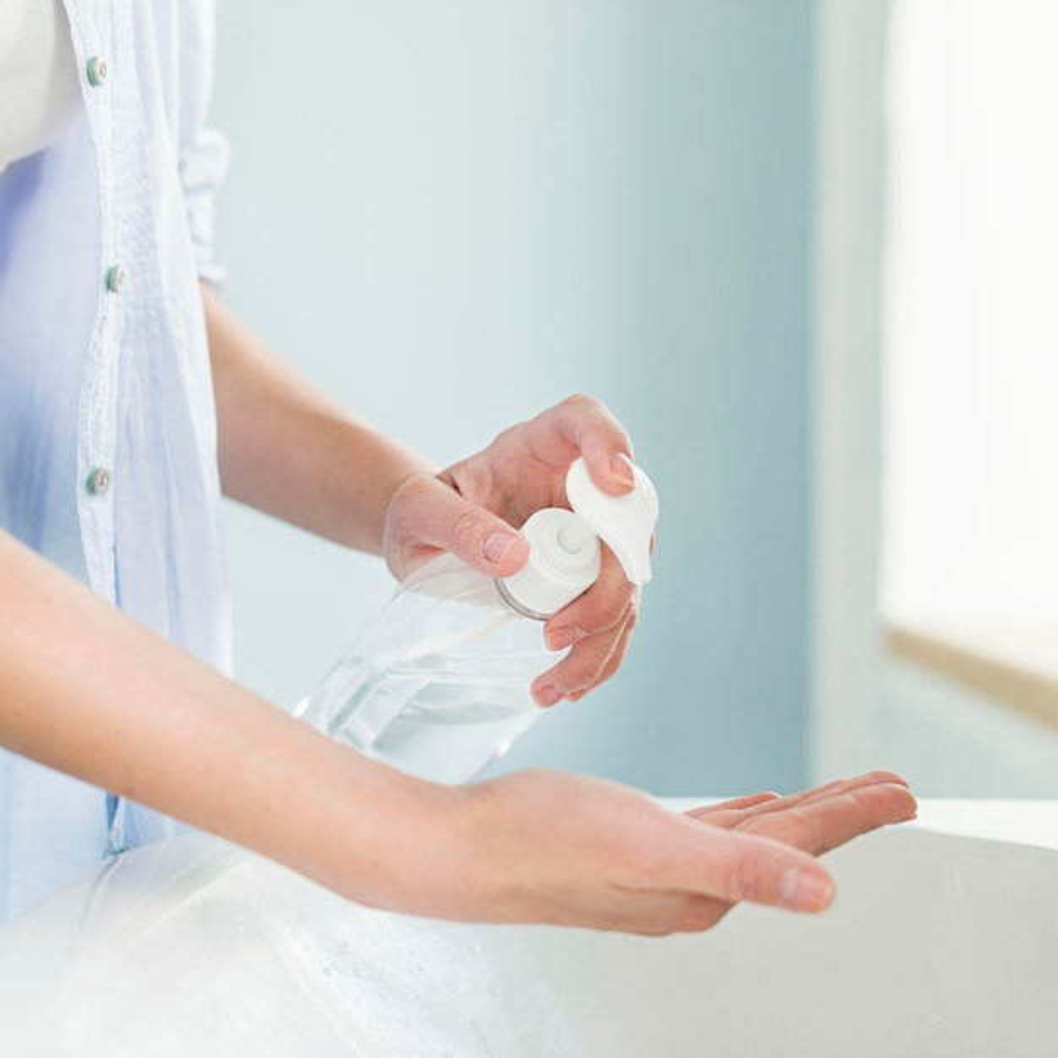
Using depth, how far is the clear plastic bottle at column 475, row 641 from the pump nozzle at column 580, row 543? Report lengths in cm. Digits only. 12.2
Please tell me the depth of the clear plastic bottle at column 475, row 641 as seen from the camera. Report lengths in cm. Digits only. 89.5
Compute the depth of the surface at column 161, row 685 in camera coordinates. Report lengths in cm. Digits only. 65.6
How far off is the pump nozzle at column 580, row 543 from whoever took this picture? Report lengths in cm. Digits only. 78.7
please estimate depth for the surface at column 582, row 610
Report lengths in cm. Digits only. 82.1
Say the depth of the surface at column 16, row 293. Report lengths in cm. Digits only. 90.3
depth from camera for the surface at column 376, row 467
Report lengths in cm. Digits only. 97.7
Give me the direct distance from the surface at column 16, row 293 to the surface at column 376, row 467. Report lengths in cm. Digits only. 17.3
